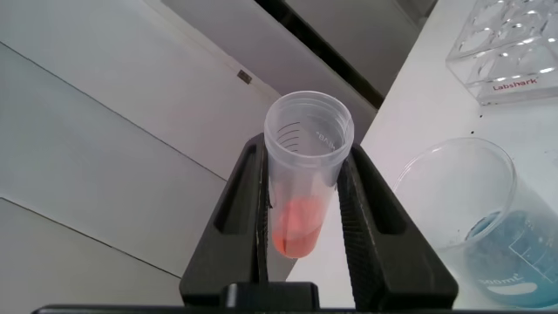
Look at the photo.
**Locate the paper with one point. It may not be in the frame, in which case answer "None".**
None

